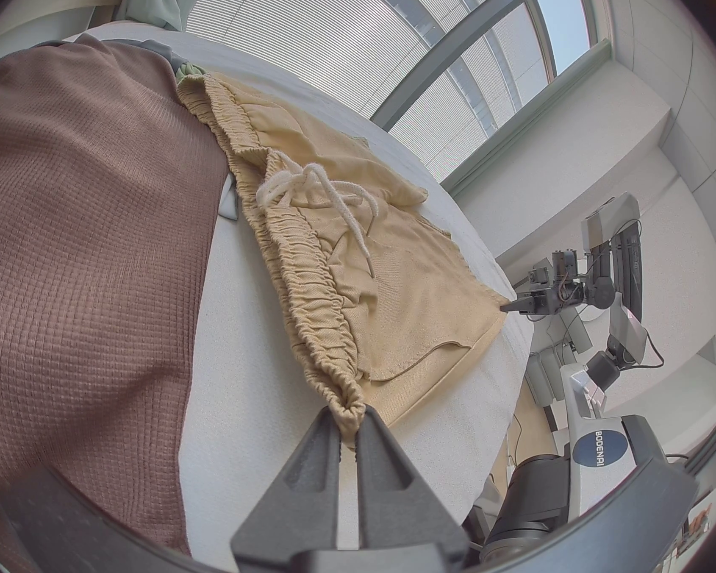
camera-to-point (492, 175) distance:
180.3cm.
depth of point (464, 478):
14.7cm.
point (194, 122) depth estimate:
12.6cm.
